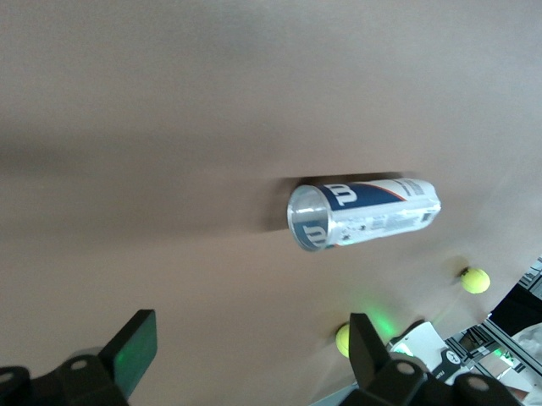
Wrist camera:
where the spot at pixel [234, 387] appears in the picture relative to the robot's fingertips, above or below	below
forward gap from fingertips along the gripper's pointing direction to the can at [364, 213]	8.2 inches
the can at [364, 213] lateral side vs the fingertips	right
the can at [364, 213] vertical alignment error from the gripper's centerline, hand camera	up by 1.4 inches
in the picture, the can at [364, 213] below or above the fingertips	above
